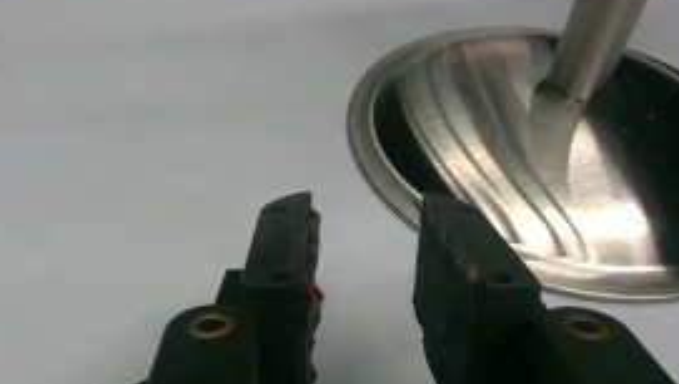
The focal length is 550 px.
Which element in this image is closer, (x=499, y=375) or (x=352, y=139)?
(x=499, y=375)

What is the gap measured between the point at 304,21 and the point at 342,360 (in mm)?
175

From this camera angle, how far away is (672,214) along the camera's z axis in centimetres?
16.8

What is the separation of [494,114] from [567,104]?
2.8 cm

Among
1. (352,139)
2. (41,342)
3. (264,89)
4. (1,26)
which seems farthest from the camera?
(1,26)

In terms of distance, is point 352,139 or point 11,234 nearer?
point 11,234

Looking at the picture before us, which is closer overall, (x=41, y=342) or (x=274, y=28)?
(x=41, y=342)

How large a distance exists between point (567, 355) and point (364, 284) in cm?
8.8

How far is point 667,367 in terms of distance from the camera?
133 millimetres

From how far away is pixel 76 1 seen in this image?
0.869 feet

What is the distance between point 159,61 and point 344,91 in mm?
80

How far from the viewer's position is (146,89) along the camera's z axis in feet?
0.697

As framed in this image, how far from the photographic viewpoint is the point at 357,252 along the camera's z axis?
156mm

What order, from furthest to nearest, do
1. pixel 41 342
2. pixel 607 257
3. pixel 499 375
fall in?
pixel 607 257, pixel 41 342, pixel 499 375

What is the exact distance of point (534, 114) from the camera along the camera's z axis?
0.656 feet

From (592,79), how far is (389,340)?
109 mm

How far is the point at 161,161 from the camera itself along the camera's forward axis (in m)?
0.182

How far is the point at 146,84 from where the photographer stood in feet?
0.707

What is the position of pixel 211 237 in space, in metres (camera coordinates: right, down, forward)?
(-0.038, 0.013, 0.158)

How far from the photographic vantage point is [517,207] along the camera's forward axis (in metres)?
0.168

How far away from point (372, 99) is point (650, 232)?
10.2 centimetres

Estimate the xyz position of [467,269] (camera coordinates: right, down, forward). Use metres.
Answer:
(0.017, 0.011, 0.074)

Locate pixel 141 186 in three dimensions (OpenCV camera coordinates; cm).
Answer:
(-6.4, -0.2, 17.3)
